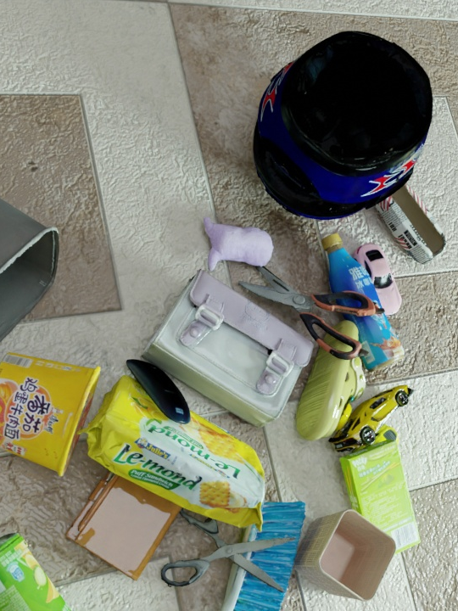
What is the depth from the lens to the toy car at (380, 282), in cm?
123.8
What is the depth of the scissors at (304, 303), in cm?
113.3
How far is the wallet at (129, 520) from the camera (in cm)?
98.2
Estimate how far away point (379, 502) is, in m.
1.099
